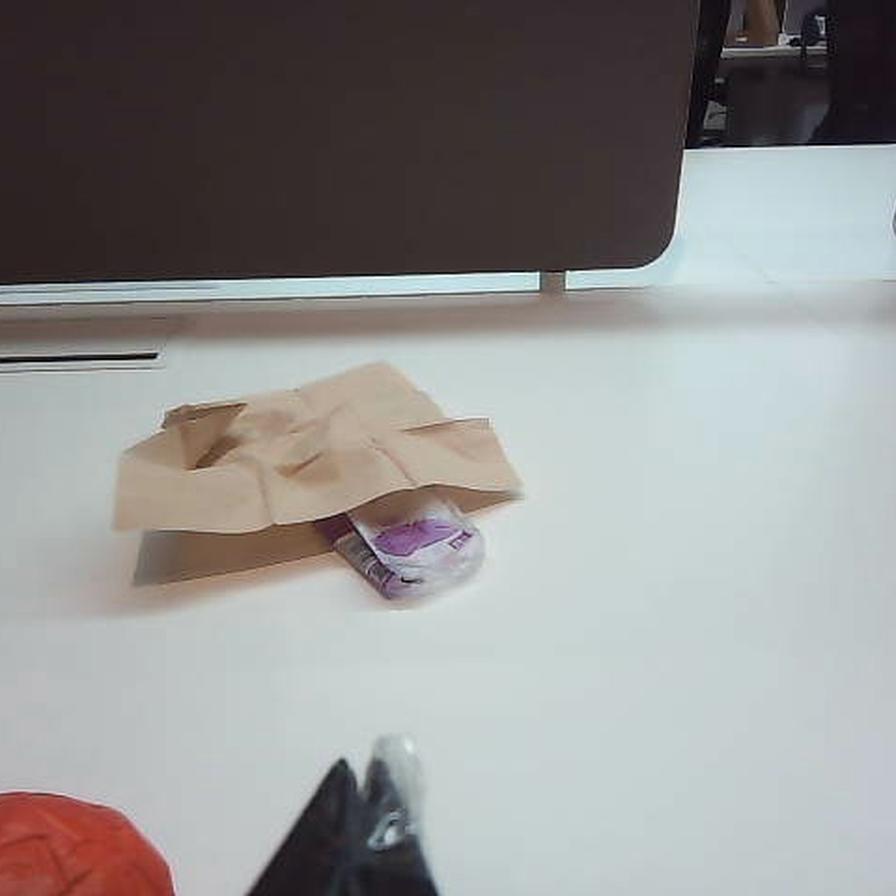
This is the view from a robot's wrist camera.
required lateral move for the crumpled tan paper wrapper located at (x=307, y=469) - Left
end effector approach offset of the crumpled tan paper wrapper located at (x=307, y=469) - 29.7 centimetres
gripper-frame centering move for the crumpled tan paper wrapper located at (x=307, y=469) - 6.8 centimetres to the left / 15.4 centimetres down
